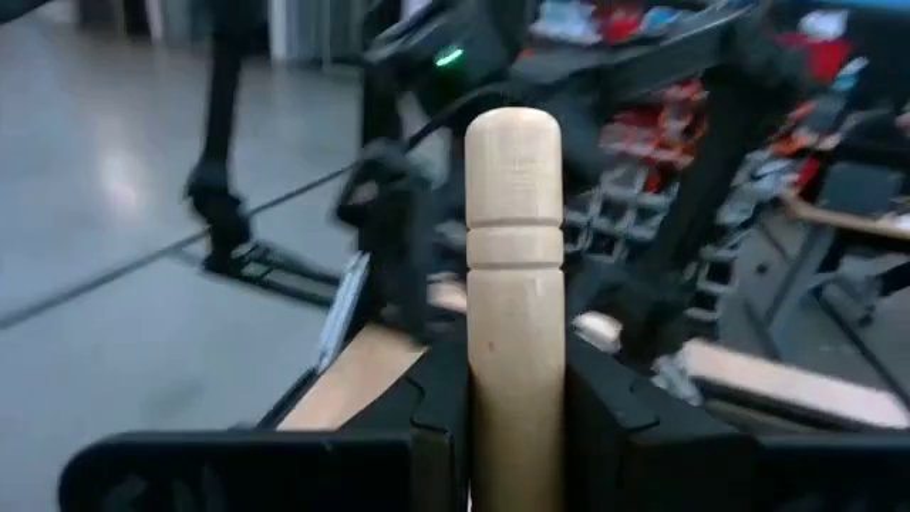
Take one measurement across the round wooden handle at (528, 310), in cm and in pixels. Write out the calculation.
True span ≈ 1.7 cm
Endpoints: (467, 310), (565, 310)
Apparent span = 565 - 467 = 98 px
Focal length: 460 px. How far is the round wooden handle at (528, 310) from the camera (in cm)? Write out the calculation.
Depth = focal length × true span / apparent span = 460 × 1.7 / 98 = 8.0 cm
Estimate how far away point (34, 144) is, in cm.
317.2
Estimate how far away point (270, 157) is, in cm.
360.8
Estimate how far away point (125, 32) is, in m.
5.20
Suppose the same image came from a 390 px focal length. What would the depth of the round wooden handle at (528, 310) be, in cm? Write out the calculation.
Depth = focal length × true span / apparent span = 390 × 1.7 / 98 = 6.8 cm
